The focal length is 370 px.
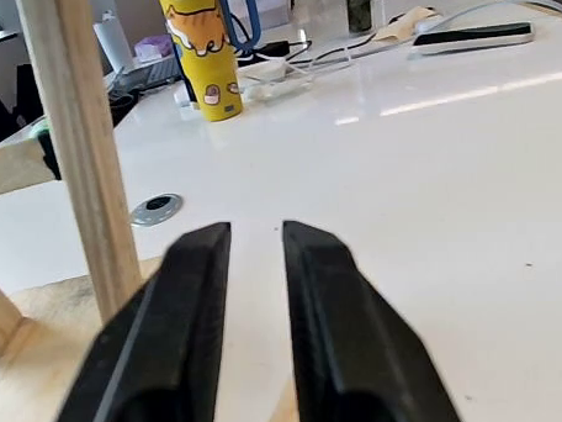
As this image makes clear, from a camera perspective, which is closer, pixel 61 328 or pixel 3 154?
pixel 3 154

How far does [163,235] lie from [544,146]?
33.1 cm

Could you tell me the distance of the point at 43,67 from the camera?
0.514 feet

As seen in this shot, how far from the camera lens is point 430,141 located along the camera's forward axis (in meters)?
0.374

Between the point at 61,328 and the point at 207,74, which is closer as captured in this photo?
the point at 61,328

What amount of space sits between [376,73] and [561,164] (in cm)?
35.0

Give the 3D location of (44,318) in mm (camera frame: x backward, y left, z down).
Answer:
(-241, 162, 74)

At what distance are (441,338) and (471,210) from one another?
0.115 meters

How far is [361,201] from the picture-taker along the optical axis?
12.41 inches

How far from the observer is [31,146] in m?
0.184

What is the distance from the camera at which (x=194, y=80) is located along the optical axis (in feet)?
1.875

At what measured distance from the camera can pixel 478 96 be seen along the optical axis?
43.3 centimetres

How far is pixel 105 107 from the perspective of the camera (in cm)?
18.1

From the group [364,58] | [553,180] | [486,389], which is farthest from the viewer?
[364,58]

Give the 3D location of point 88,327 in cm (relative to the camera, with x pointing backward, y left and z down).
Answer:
(-22.9, 12.4, 7.5)

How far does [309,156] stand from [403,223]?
156 millimetres

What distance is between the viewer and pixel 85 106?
0.550ft

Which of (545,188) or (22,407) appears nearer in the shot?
(22,407)

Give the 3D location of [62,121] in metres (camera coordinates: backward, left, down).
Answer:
(-0.167, 0.102, -0.042)

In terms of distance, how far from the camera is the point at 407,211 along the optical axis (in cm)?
29.1

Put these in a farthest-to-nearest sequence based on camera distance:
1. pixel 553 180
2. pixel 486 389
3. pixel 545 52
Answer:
pixel 545 52 → pixel 553 180 → pixel 486 389

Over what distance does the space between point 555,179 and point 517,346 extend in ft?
0.509

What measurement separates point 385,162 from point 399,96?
0.551 feet
